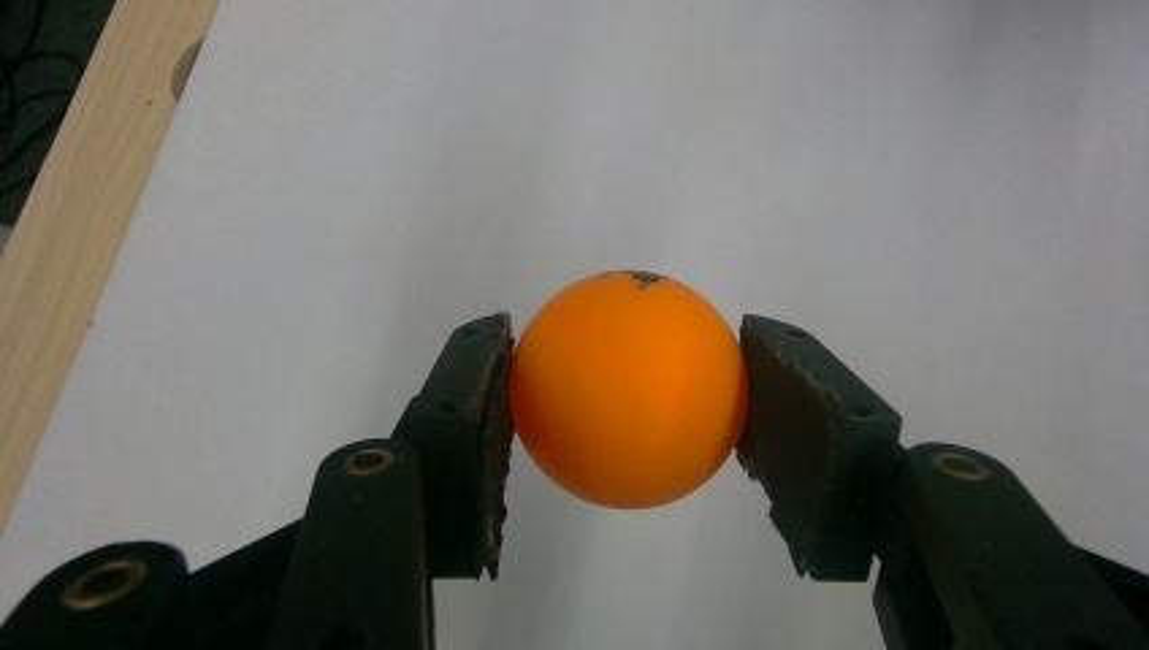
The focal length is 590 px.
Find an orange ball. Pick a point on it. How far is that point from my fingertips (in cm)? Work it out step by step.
Where the fingertips would meet: at (624, 364), depth ≈ 11.4 cm
Orange ball: at (627, 369), depth ≈ 7.7 cm
Ahead = object depth - fingertip depth = 7.7 - 11.4 = -3.7 cm
Right of the fingertips ≈ -0.3 cm
Down from the fingertips ≈ -0.2 cm
Total distance = √(ahead² + right² + down²) = √((-3.7)² + (-0.3)² + (-0.2)²) = 3.7 cm
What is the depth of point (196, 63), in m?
0.311
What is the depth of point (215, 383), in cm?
26.4
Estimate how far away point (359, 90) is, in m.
0.287
